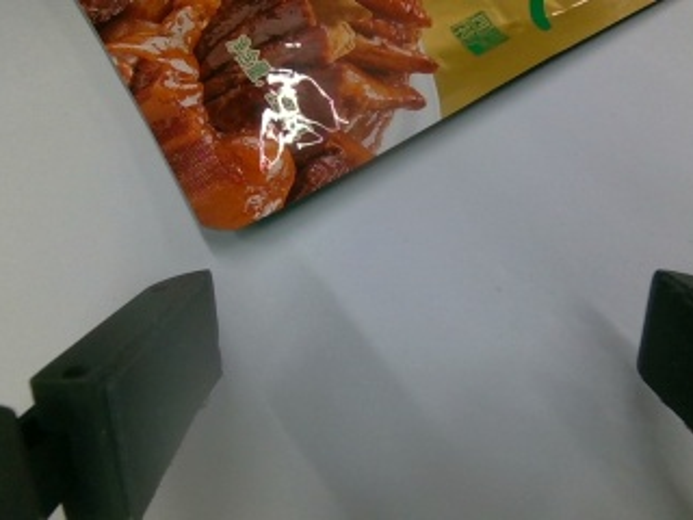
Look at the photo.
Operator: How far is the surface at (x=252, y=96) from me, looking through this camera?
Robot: Estimated at 141 mm.
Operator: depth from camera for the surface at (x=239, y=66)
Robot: 146 mm from the camera.
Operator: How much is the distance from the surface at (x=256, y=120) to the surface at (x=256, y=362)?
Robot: Roughly 69 mm in a straight line.
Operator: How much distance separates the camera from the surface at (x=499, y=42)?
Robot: About 140 mm.
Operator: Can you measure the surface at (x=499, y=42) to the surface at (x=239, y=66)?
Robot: Estimated: 80 mm.
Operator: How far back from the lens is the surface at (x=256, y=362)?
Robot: About 115 mm.
